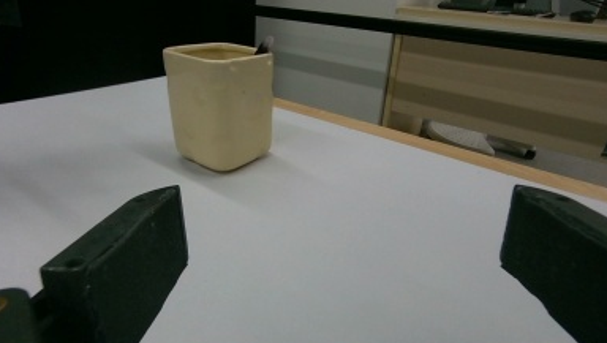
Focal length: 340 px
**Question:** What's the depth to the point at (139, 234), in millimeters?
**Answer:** 72 millimeters

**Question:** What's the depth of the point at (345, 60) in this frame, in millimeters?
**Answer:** 1558 millimeters

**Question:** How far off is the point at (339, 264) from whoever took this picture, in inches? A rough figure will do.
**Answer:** 9 inches

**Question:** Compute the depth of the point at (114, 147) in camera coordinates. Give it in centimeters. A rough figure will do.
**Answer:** 38 centimeters

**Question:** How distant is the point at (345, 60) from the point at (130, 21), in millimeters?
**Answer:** 862 millimeters

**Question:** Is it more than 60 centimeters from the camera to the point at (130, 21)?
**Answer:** Yep

